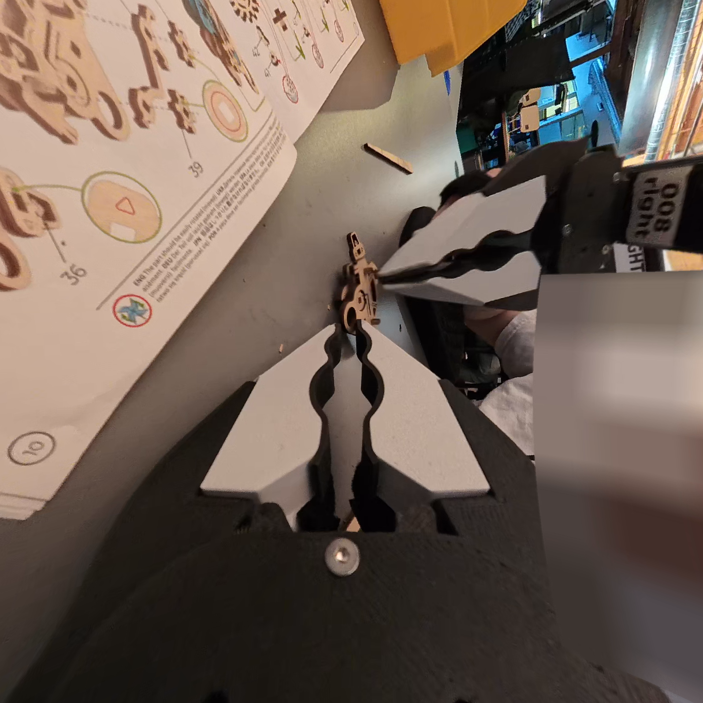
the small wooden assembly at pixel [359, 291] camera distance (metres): 0.157
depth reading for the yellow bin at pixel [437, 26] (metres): 0.243
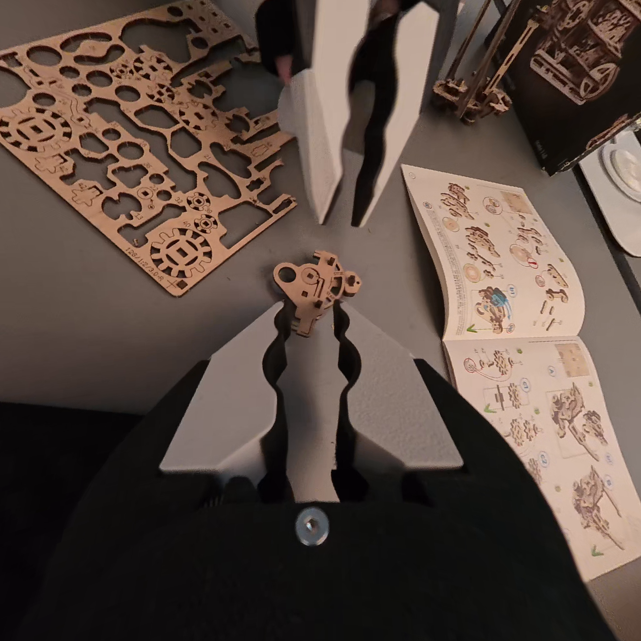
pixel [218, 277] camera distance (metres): 0.161
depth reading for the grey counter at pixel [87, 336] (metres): 0.131
